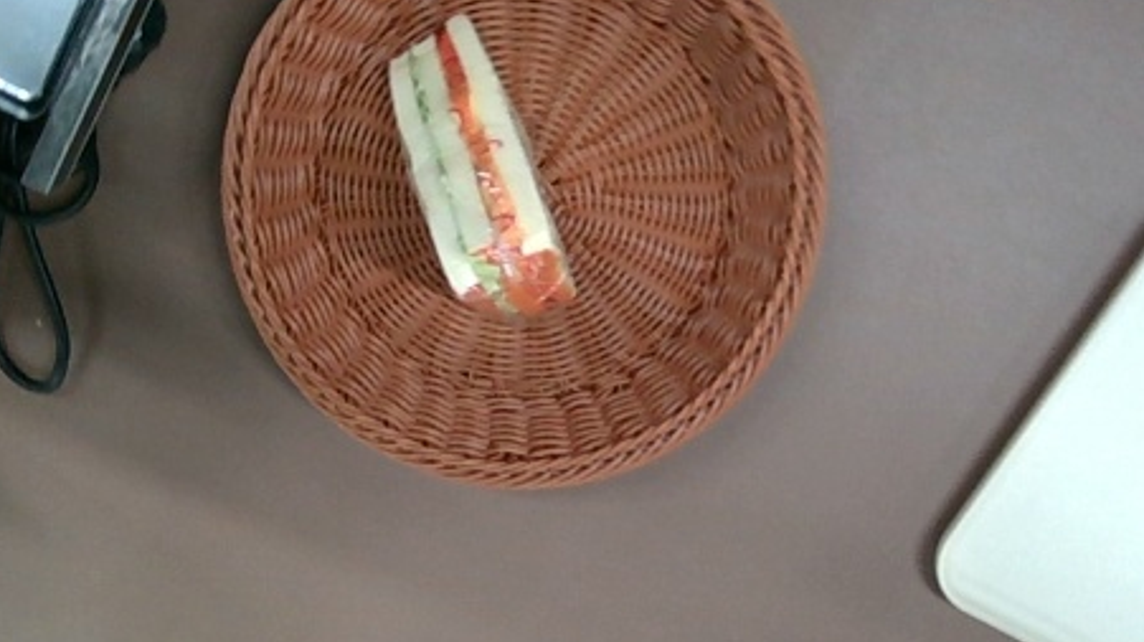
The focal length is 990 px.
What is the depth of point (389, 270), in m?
0.53
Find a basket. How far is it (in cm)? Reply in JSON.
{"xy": [526, 178], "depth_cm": 42.3}
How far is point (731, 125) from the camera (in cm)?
49.9
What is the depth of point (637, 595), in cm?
59.2
